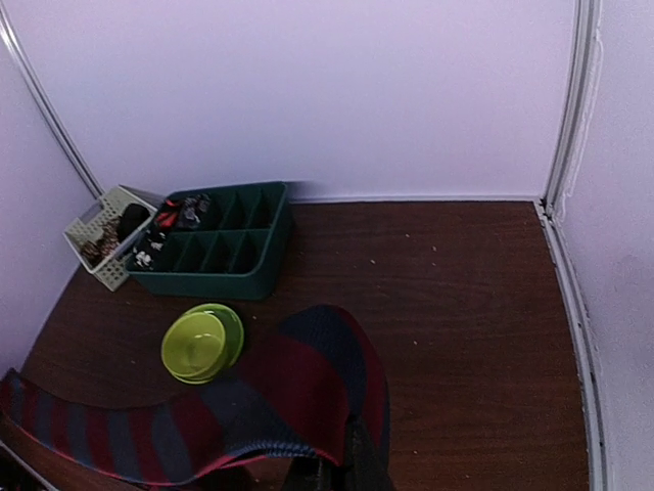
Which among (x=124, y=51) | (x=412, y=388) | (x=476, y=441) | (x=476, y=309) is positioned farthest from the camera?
(x=124, y=51)

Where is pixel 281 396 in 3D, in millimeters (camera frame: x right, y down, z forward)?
(-14, 41, 87)

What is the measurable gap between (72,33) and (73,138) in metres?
0.317

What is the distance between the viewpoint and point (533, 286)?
502 millimetres

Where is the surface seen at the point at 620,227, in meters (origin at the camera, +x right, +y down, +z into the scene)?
(0.432, -0.024, 0.394)

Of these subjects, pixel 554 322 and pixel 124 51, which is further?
pixel 124 51

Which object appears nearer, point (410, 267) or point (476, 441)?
point (476, 441)

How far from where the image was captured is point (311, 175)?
727 millimetres

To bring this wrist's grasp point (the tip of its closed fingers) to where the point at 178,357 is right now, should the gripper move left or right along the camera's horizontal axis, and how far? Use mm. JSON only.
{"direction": "left", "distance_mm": 248}

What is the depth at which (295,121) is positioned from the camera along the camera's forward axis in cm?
63.7

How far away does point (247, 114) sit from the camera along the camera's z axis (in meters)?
0.640

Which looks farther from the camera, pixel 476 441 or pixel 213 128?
pixel 213 128

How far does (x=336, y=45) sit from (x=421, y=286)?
0.425 meters

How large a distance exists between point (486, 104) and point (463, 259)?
278 millimetres

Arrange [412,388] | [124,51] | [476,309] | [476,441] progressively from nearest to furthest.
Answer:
[476,441]
[412,388]
[476,309]
[124,51]

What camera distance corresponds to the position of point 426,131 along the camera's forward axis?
0.604 metres

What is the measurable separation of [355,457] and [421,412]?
15.80 inches

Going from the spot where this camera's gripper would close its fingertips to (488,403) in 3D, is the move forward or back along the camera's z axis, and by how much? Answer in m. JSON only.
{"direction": "forward", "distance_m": 0.305}

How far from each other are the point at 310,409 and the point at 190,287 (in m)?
0.564

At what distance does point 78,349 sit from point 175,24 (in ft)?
2.232

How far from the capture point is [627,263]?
0.370m

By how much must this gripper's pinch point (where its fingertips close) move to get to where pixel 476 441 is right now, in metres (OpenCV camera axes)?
(0.183, 0.198, 0.275)

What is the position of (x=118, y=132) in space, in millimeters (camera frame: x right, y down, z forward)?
(-529, -273, 714)

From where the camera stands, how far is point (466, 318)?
0.493 metres

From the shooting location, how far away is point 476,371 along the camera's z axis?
0.433 meters

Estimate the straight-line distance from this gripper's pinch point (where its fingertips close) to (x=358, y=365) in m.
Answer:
0.022

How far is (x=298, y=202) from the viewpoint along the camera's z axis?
2.487ft
